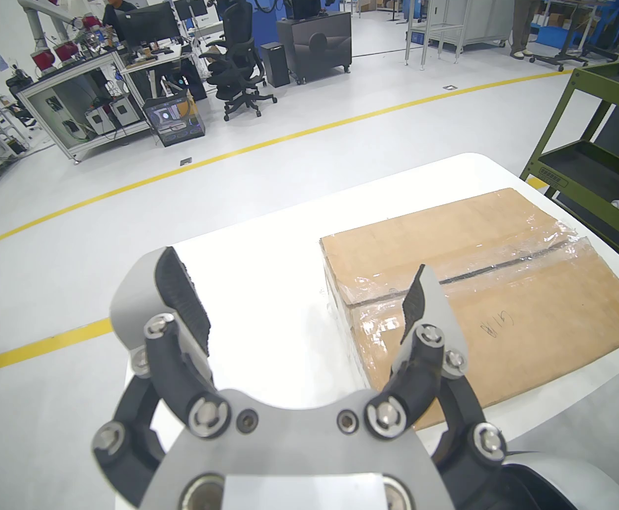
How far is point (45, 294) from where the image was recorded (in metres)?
1.36

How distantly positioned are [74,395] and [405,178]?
5.424 ft

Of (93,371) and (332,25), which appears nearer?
(93,371)

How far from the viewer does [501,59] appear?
303.2 cm

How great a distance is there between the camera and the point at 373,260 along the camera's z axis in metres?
0.28

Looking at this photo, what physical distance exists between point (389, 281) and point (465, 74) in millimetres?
3809

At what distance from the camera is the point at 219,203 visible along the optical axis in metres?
1.72

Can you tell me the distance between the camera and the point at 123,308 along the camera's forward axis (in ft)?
0.27

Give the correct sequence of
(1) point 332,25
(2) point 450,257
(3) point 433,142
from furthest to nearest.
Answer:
(1) point 332,25
(3) point 433,142
(2) point 450,257

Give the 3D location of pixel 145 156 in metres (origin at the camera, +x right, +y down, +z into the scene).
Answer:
(-1.733, -1.046, 2.359)

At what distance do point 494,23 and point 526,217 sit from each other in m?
5.06

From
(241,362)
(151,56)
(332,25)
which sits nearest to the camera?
(241,362)

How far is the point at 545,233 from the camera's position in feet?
0.91

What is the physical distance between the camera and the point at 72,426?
88.5cm

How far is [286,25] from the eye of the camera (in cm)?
280.5

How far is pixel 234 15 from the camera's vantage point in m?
2.14

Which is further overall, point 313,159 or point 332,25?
point 332,25

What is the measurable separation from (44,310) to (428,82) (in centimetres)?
413.1

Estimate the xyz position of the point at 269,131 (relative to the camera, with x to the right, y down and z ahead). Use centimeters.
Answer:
(-40.9, -125.4, 234.9)

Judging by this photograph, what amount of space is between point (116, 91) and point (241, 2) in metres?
1.83

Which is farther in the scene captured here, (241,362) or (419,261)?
(241,362)

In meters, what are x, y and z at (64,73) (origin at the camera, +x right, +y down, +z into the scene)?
(-2.464, -1.833, 2.009)

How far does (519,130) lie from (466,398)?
2724 millimetres
